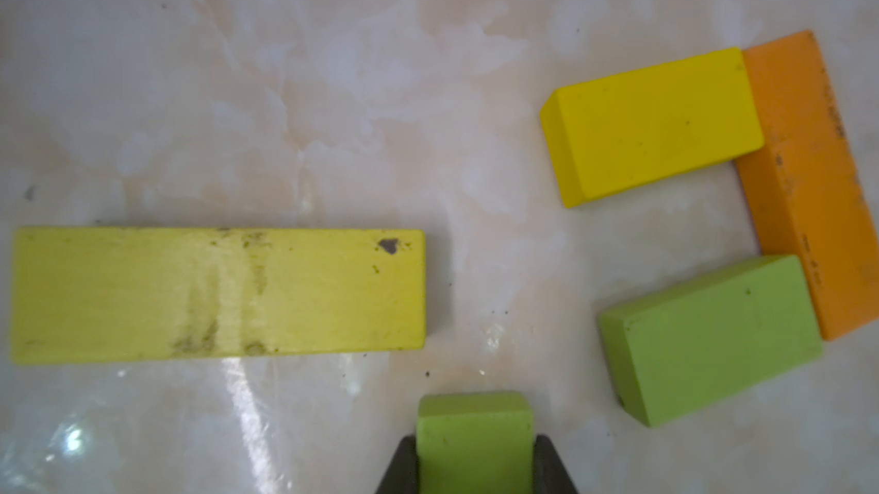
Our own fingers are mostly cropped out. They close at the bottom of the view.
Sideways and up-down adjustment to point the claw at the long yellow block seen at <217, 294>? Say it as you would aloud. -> Left by sixty-two millimetres, up by forty-seven millimetres
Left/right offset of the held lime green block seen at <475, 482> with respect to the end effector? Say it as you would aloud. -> Left by three millimetres
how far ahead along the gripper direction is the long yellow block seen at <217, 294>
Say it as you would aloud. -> Six millimetres
